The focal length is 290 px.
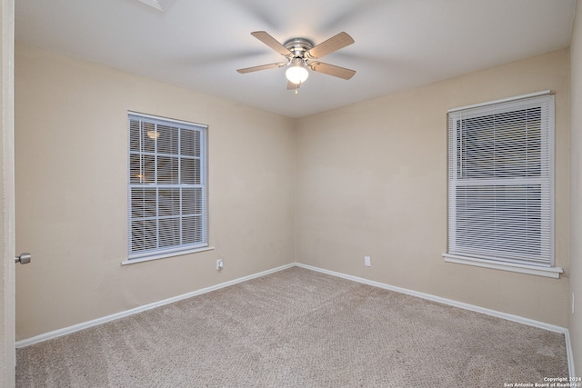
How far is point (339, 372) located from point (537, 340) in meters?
1.78

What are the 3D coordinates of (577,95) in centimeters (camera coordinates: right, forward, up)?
(186, 190, 64)

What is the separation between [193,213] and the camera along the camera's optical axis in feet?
12.2

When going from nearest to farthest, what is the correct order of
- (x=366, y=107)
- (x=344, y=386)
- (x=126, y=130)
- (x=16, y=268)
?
(x=344, y=386) → (x=16, y=268) → (x=126, y=130) → (x=366, y=107)

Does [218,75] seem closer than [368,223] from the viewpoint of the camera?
Yes

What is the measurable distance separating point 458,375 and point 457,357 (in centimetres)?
24

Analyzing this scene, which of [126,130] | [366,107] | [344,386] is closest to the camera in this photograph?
[344,386]

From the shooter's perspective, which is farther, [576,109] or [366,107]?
[366,107]

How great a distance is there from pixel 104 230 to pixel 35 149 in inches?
35.7

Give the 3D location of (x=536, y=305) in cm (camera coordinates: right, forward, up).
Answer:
(229, 274, -104)

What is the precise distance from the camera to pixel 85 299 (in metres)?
2.78

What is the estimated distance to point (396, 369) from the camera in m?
2.12

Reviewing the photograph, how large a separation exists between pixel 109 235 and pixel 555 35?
170 inches

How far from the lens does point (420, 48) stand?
8.37ft

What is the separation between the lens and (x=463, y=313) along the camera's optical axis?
3021 millimetres

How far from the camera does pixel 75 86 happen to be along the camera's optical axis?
2721 mm

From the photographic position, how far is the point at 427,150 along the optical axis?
3.44m

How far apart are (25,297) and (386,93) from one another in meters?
4.25

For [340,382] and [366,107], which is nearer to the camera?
[340,382]

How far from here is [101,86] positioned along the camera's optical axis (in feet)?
9.43

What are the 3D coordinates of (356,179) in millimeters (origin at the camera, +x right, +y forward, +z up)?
(917, 4137, 205)

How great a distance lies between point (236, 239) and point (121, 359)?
6.62 feet

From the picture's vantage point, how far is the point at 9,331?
101cm
